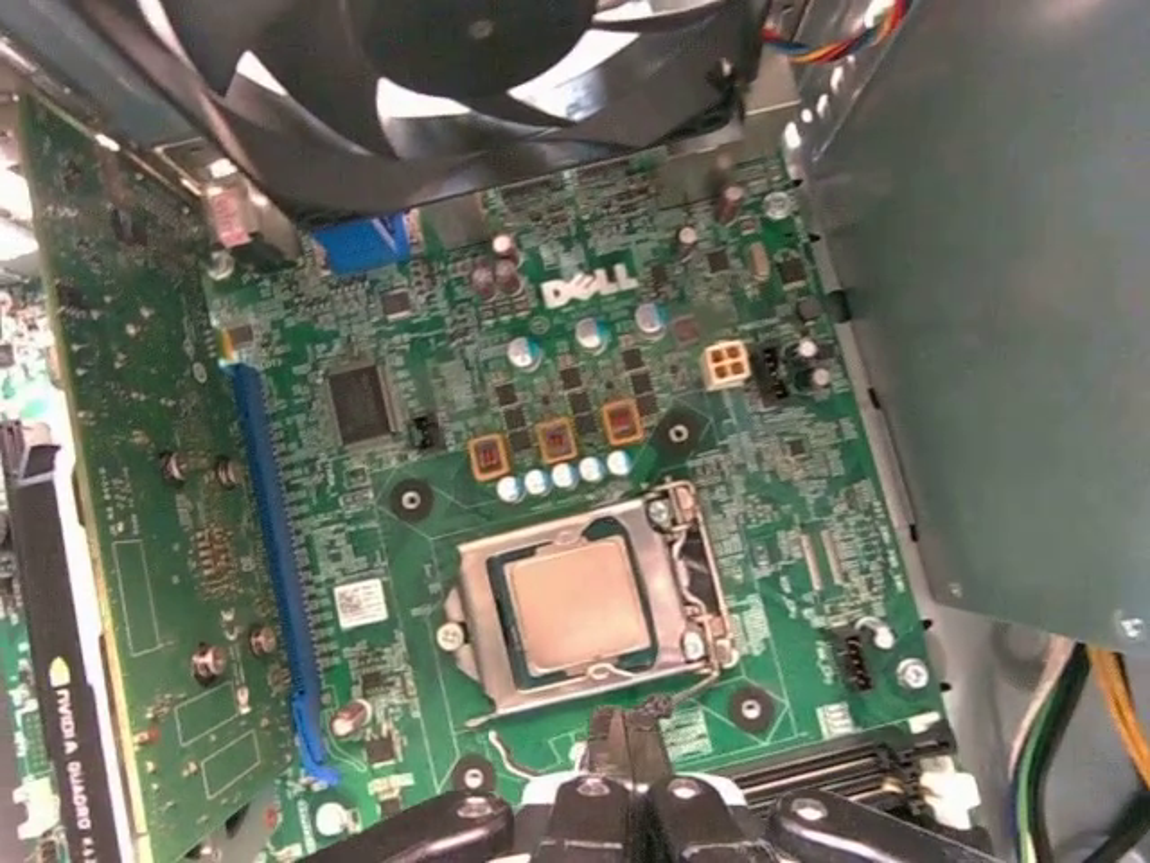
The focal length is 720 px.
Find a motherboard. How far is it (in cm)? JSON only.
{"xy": [444, 502], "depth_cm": 19.4}
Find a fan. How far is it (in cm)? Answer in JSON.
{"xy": [317, 142], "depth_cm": 13.2}
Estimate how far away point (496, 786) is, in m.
0.187
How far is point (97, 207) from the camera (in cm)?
14.7
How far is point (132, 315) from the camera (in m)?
0.149
